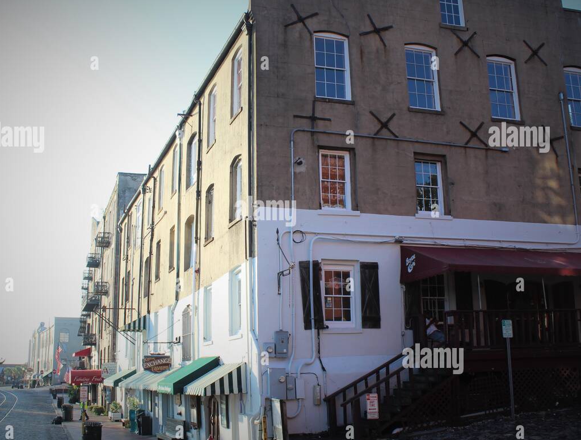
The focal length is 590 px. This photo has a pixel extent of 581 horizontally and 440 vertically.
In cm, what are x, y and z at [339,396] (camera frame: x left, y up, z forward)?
(-128, -461, 1526)

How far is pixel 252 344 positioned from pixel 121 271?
30.0 meters

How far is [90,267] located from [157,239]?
3383 centimetres

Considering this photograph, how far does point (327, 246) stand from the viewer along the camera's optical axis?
16.4 metres

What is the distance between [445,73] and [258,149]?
6.88 m

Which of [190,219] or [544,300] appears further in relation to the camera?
[190,219]

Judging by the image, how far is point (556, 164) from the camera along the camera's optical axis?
19.8 meters

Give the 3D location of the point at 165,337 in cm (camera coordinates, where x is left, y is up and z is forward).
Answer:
(585, -549, 2704)

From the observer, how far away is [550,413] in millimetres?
14672

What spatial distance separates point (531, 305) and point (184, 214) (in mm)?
13635

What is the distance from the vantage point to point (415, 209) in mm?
17504

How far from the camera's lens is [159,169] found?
31.5 meters

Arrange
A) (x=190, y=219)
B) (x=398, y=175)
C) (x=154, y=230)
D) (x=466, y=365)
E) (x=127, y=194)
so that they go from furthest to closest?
(x=127, y=194), (x=154, y=230), (x=190, y=219), (x=398, y=175), (x=466, y=365)

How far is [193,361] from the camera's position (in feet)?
69.7

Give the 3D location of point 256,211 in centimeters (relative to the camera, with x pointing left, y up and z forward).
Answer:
(94, 23, 1597)

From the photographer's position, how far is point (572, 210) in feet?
64.1

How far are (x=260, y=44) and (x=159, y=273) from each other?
628 inches

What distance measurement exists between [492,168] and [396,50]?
189 inches

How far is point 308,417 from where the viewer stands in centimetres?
1489

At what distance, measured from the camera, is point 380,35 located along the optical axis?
1855 cm

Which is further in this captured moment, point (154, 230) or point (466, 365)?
point (154, 230)

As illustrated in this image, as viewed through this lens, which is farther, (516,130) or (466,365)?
(516,130)

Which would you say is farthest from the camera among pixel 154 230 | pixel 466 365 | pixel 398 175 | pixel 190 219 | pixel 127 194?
pixel 127 194
